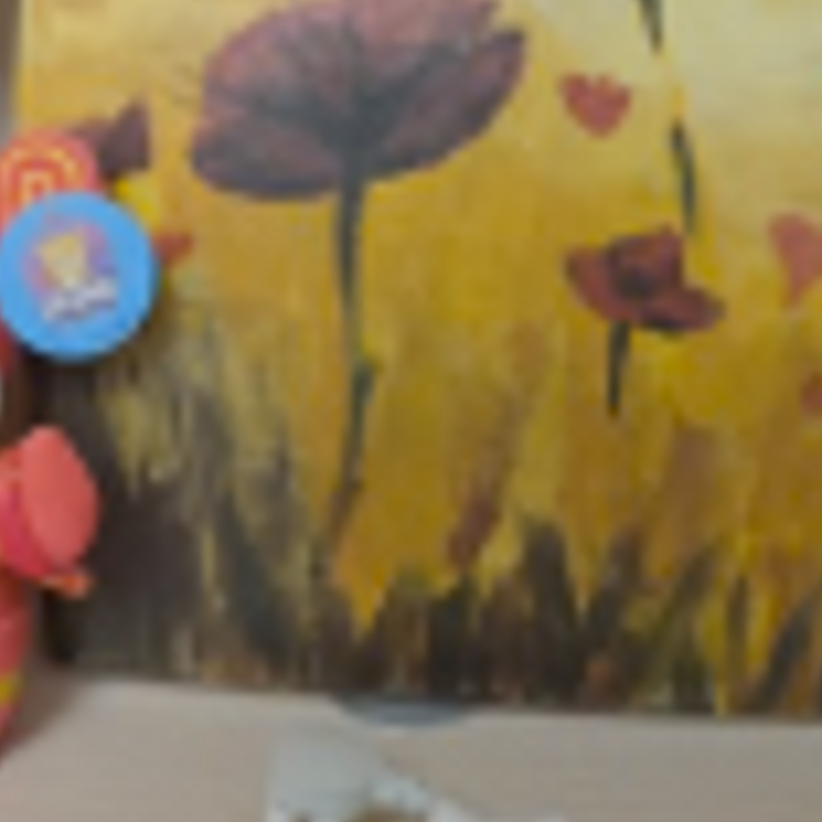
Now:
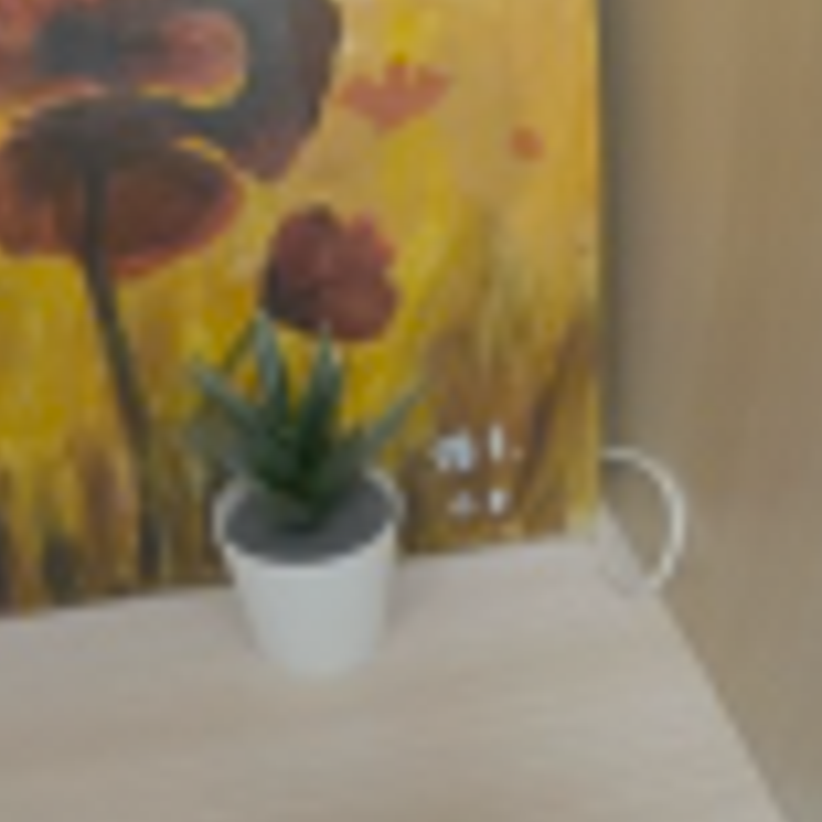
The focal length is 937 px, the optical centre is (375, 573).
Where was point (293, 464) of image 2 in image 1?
out of view
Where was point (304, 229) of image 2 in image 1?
out of view
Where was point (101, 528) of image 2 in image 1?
out of view
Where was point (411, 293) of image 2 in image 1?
out of view
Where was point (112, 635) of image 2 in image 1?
out of view
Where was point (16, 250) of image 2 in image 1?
out of view
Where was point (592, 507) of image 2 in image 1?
out of view
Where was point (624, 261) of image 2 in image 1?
out of view
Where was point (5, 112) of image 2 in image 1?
out of view
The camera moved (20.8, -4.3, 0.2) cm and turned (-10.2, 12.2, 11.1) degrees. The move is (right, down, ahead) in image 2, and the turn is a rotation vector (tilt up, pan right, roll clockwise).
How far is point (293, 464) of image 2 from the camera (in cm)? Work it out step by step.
In image 1: out of view, so can't triangulate
Estimated depth ≈ 27.6 cm
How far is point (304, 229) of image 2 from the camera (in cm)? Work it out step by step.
In image 1: out of view, so can't triangulate
Estimated depth ≈ 27.7 cm
